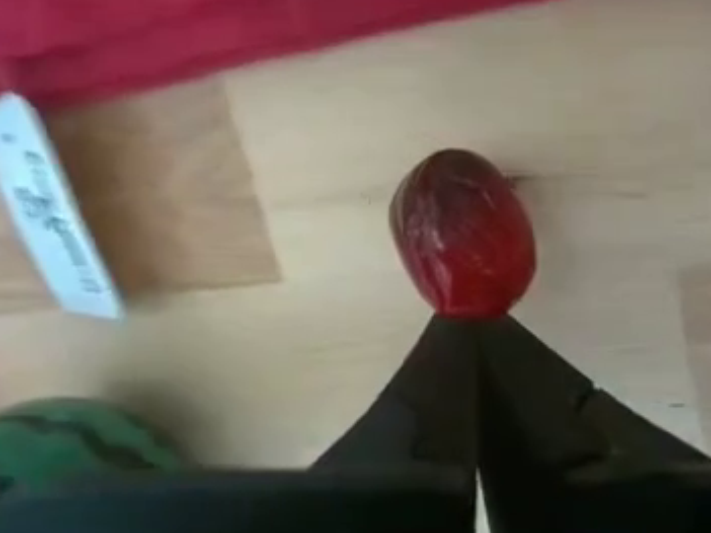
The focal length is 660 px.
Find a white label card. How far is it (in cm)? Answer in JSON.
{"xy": [43, 203], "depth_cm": 13.4}
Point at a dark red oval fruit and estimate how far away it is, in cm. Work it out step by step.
Location: (462, 230)
Endpoints: (403, 265), (522, 209)
Apparent span = sqrt((522 - 403)^2 + (265 - 209)^2) = 132 px
Physical span: about 2.0 cm
Depth = focal length * physical span / apparent span = 660 * 2.0 / 132 = 10.0 cm
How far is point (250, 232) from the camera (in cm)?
13.1
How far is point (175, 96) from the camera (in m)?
0.126
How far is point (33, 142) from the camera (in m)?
0.126
